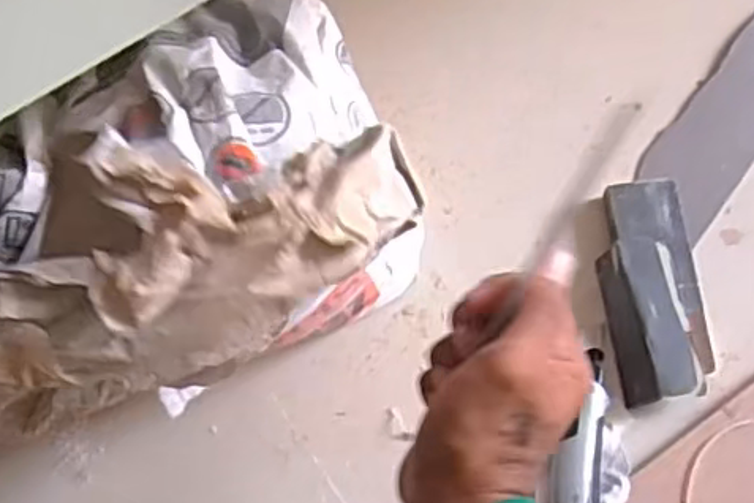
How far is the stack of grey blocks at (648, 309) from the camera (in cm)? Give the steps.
Edges: (626, 182), (673, 398)
Physical span ≈ 16.0 cm
Span in the image = √((673 - 626)² + (398 - 182)²) = 221 px
Focal length ≈ 900 px
Depth = focal length × physical span / span in the image = 900 × 16.0 / 221 = 65.2 cm
